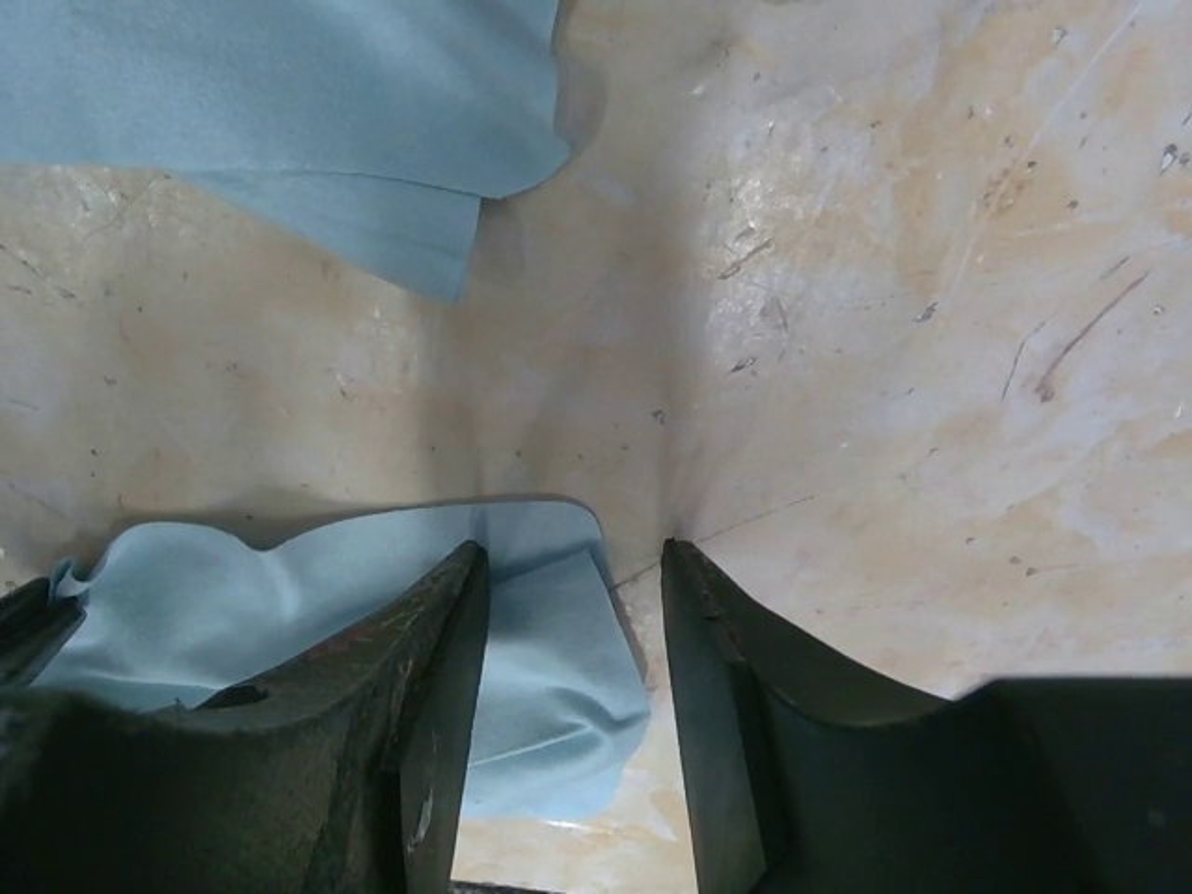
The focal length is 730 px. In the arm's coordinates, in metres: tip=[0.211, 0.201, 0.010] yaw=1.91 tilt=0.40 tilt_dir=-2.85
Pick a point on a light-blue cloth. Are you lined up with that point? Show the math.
Light-blue cloth: pixel (192, 613)
Spot straight below the gripper: (577, 548)
Gap right in the picture ≈ -0.082 m
Gap up in the picture ≈ -0.016 m
Picture right, in the arm's axes = (cos(yaw), sin(yaw)) = (cos(1.91), sin(1.91)) = (-0.333, 0.943)
Picture up, in the arm's axes = (-sin(yaw), cos(yaw)) = (-0.943, -0.333)
Move = gap right * picture right + gap up * picture up = -0.082 * (-0.333, 0.943) + (-0.016) * (-0.943, -0.333) = (0.042, -0.072) m
Goal = tip + move = (0.211, 0.201) + (0.042, -0.072) = (0.253, 0.129) m
Distance to move = sqrt(0.042^2 + (-0.072)^2) = 0.083 m
Lined up (within 0.02 m)? 0.083 >= 0.02, so no
